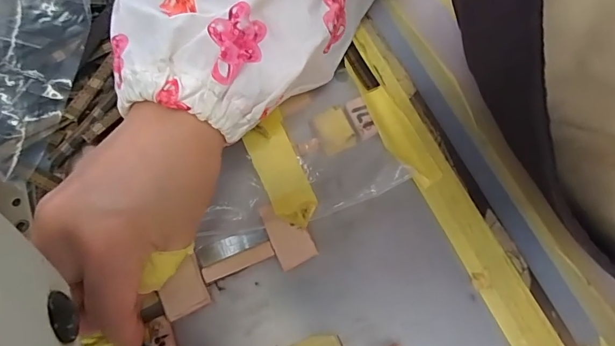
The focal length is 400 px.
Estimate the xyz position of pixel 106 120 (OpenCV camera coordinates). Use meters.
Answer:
(-0.116, -0.030, 0.228)

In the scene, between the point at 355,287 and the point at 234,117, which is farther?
the point at 355,287

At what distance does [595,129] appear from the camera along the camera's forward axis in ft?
0.622

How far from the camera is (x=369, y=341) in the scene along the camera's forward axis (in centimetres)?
20.3

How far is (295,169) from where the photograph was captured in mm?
225

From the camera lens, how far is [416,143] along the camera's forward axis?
241 millimetres

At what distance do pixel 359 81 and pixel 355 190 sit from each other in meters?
0.073

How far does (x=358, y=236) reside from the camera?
22.6 cm

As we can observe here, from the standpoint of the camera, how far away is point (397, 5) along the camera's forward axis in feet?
0.945

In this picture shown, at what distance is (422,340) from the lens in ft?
0.662

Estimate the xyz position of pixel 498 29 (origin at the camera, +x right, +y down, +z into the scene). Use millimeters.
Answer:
(100, -75, 208)

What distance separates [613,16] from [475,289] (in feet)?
0.466

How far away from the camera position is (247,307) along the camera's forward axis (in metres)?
0.208

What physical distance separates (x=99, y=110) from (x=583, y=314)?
0.293 meters

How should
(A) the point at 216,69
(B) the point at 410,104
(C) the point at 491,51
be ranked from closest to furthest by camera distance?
(A) the point at 216,69, (C) the point at 491,51, (B) the point at 410,104

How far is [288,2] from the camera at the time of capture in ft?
0.603

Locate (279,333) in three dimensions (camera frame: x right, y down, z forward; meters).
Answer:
(-0.014, 0.082, 0.203)

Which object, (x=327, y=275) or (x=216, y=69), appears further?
(x=327, y=275)

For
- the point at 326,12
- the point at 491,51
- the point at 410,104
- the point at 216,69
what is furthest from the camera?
the point at 410,104

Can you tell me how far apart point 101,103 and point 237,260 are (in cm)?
12.5

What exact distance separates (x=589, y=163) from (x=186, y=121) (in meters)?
0.194

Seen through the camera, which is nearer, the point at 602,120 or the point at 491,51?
the point at 602,120

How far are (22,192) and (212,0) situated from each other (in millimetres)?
153
